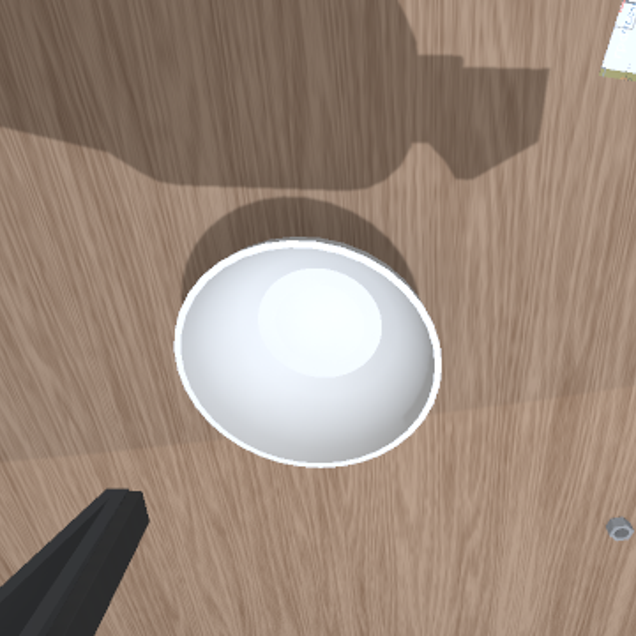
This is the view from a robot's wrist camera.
the nut at (619, 529) L-R distance from jaws: right by 148 millimeters
the bowl at (308, 352) L-R distance from jaws: left by 42 millimeters
the point at (7, 161) L-R distance from jaws: left by 175 millimeters
the point at (55, 463) L-R distance from jaws: left by 209 millimeters
the point at (583, 315) L-R distance from jaws: right by 97 millimeters
Up or down in image to aim the jaws at the nut at (619, 529): down
